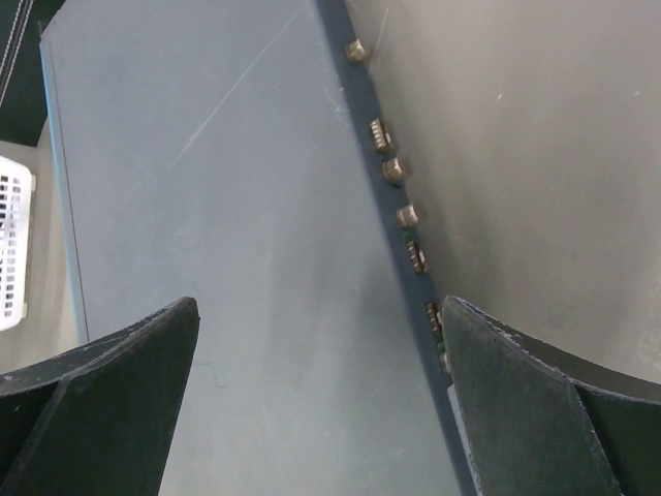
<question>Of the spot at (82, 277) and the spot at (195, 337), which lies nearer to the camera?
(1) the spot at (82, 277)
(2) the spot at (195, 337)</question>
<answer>(2) the spot at (195, 337)</answer>
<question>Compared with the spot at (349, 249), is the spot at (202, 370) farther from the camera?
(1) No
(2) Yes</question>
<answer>(2) Yes</answer>
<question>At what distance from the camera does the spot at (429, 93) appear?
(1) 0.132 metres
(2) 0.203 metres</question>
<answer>(2) 0.203 metres</answer>
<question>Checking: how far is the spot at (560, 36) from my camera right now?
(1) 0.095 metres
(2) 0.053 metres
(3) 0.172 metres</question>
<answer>(3) 0.172 metres</answer>
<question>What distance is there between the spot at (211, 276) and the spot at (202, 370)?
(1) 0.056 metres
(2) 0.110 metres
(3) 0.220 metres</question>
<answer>(1) 0.056 metres</answer>
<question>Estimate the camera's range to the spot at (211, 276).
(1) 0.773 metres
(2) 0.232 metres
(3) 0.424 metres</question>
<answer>(2) 0.232 metres</answer>
